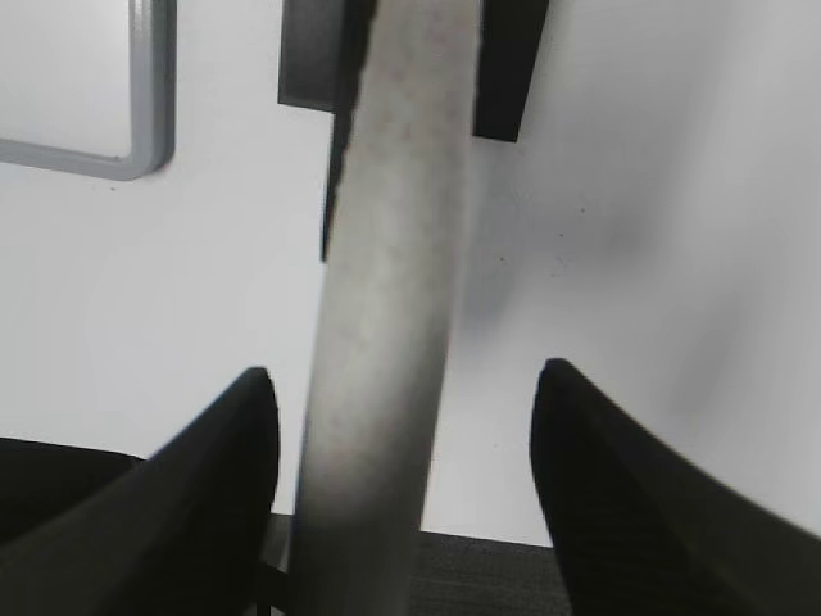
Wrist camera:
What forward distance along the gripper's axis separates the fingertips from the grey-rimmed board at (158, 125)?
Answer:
roughly 0.105 m
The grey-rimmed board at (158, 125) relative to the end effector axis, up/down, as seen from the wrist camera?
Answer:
up by 0.036 m
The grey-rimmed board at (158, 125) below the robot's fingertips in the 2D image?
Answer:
no
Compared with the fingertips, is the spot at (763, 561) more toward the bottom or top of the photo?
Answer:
bottom
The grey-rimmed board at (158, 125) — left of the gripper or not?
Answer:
yes
